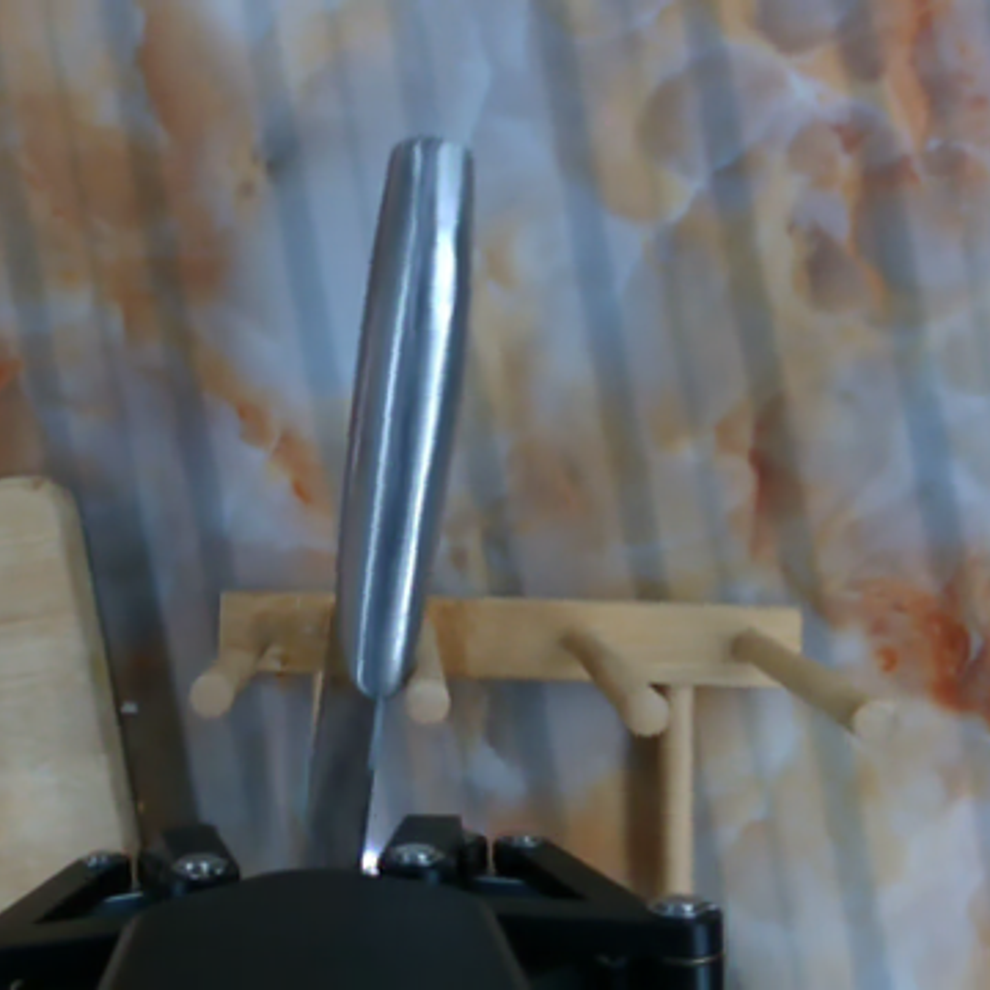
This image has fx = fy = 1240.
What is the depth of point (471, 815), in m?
0.35
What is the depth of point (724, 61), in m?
0.34
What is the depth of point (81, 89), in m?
0.36
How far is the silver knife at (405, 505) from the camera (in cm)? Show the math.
Actual span ~ 2.1 cm
Endpoints: (343, 498), (441, 510)
Span in pixels = sqrt((441 - 343)**2 + (510 - 498)**2) = 99 px
Depth = focal length * actual span / span in pixels = 1240 * 2.1 / 99 = 26.3 cm
